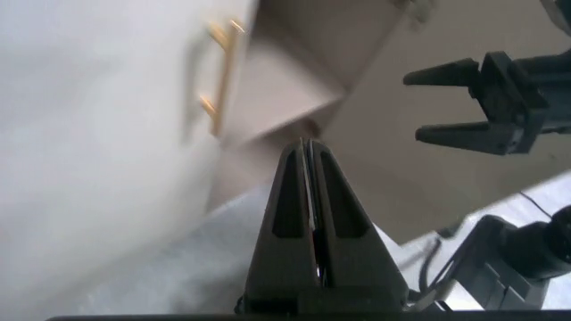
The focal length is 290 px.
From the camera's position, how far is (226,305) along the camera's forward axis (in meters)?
0.79

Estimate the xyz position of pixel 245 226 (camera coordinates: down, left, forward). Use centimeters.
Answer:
(19.1, 12.0, 89.2)

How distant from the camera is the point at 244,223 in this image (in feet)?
2.93

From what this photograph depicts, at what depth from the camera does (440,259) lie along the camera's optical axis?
1.08 metres

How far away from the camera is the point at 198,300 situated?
0.77 metres

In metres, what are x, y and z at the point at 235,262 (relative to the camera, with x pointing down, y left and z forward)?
(0.283, 0.141, 0.840)

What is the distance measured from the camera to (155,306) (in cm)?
72.1

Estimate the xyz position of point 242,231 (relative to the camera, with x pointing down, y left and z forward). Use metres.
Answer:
(0.202, 0.129, 0.882)

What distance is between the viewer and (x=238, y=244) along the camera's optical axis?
0.86m

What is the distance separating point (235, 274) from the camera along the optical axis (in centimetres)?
82.7

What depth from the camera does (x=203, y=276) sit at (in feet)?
2.60

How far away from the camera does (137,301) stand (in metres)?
0.71
